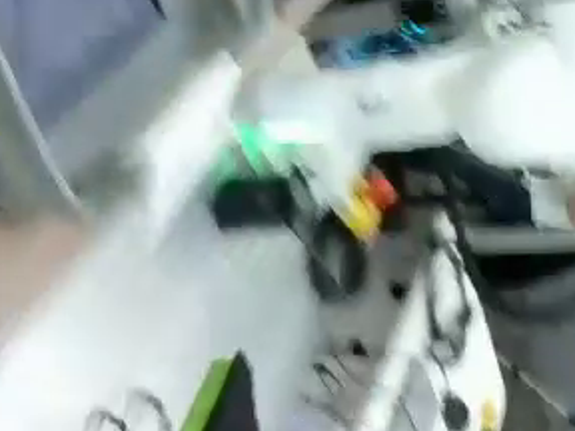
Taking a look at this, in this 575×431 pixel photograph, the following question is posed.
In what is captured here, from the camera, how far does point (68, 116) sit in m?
0.52

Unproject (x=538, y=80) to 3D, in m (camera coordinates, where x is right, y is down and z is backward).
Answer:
(0.283, -0.155, -0.781)

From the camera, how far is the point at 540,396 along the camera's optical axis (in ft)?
9.71

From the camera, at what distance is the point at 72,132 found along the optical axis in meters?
0.51

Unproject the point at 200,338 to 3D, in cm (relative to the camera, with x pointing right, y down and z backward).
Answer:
(-10.8, 14.9, -87.6)

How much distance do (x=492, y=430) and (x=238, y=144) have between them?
0.91 m

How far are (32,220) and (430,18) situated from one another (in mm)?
1730

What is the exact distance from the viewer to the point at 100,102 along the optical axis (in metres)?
0.54

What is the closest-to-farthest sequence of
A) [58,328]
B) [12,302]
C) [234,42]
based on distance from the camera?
[12,302] → [234,42] → [58,328]

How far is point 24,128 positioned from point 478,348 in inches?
47.68

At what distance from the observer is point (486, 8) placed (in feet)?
6.54

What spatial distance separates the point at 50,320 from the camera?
2.197 ft

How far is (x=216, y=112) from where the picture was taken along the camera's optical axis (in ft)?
1.81

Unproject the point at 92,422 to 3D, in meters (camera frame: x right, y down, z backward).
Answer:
(-0.203, 0.209, -0.706)

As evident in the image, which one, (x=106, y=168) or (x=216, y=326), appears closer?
(x=106, y=168)

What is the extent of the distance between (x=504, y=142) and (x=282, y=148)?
30.2 centimetres

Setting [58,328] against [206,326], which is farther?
[206,326]

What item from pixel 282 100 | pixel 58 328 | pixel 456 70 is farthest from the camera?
pixel 282 100

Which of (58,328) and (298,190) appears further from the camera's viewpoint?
(298,190)

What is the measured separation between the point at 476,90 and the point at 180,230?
1.260 ft

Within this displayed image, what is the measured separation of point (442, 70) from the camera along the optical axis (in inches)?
34.19

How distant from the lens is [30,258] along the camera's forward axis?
49.5 centimetres

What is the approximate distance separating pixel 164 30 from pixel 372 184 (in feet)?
1.91
